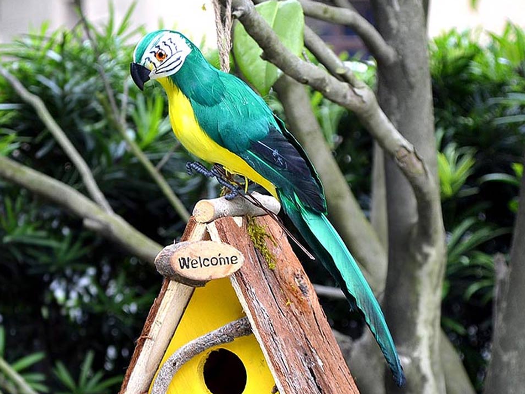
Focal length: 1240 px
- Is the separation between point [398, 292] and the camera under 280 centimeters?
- Yes.
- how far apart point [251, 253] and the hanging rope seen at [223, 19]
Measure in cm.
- 17.6 centimeters.
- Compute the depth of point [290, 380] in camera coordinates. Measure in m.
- 0.916 meters.
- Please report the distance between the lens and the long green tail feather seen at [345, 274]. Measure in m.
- 0.875 meters.
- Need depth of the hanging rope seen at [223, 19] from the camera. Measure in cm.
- 90.5 centimeters.
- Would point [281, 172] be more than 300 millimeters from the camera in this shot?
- Yes.
